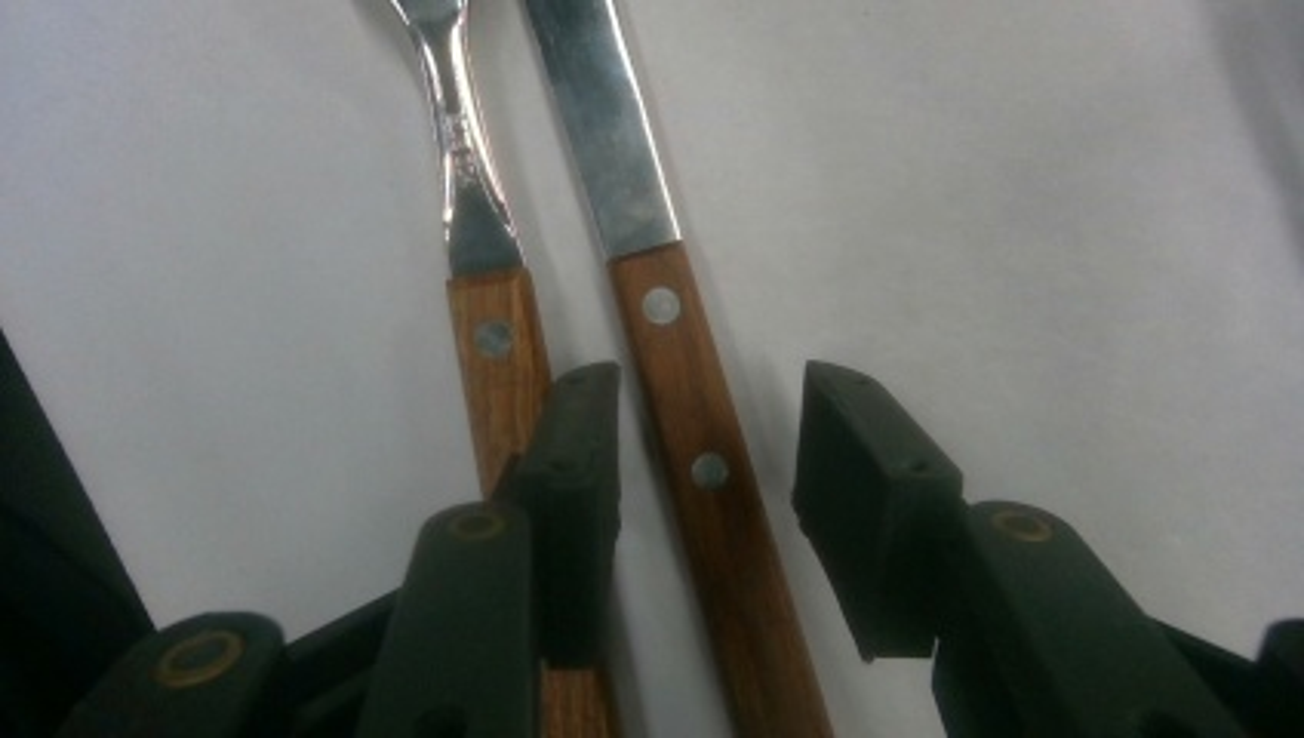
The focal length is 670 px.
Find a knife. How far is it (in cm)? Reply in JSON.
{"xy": [764, 659], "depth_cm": 10.9}
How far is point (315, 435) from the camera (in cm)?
11.5
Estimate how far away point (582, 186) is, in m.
0.116
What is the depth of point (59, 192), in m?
0.112
